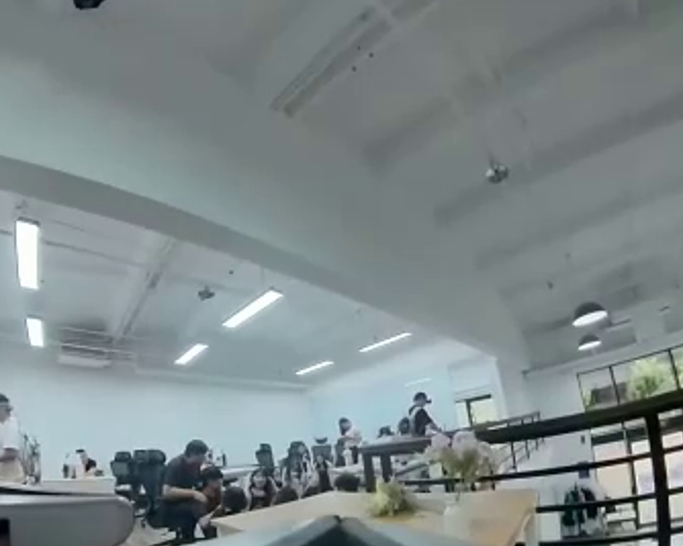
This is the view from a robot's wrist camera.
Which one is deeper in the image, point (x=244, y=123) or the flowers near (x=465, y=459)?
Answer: Point (x=244, y=123)
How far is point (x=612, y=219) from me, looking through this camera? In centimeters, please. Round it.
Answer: About 389 centimeters
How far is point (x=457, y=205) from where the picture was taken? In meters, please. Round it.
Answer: About 3.72 meters
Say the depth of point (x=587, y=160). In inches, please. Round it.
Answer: About 122 inches
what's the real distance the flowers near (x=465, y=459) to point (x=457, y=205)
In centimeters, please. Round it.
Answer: About 352 centimeters
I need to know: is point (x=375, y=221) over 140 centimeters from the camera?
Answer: Yep
